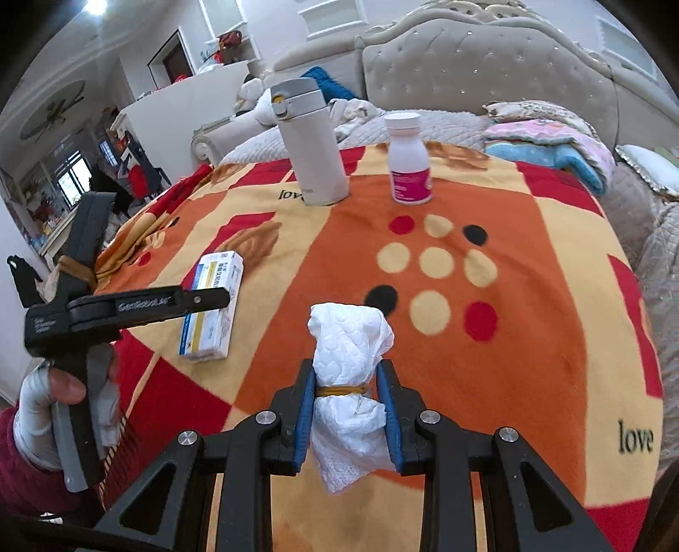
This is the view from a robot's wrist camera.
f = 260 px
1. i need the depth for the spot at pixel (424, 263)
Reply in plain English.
About 0.221 m.
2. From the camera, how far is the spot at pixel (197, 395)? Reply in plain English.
Estimated at 0.188 m.
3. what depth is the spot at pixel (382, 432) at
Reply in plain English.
It's 0.093 m away.
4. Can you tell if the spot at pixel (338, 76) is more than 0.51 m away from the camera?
yep
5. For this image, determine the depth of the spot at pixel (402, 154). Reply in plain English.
Approximately 0.248 m.
